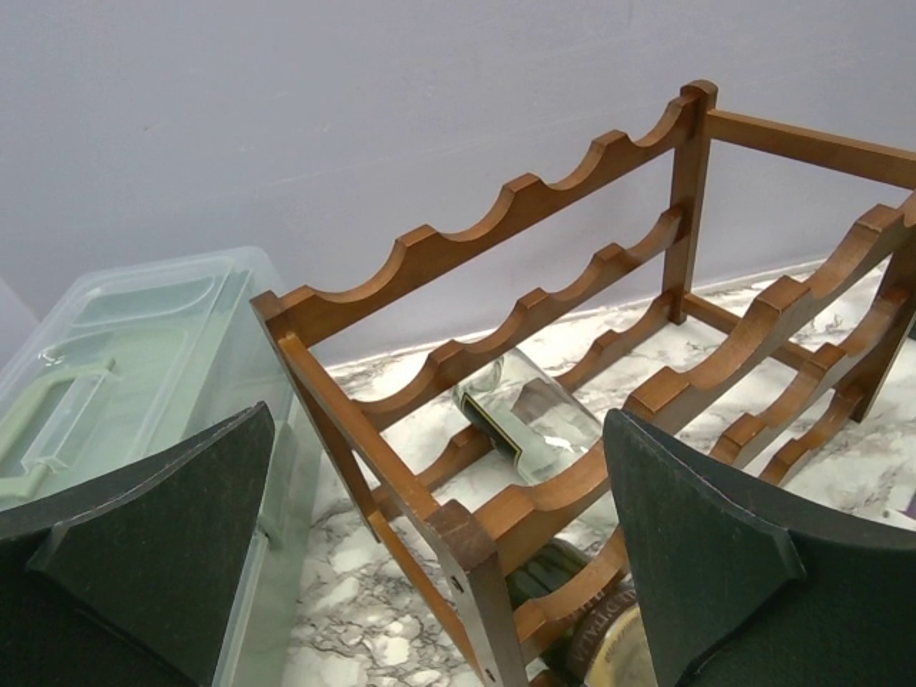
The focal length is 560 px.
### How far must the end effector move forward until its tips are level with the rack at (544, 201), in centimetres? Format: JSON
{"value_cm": 29.1}

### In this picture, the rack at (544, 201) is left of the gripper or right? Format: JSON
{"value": "right"}

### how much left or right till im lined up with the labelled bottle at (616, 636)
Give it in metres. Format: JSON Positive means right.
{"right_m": 0.094}

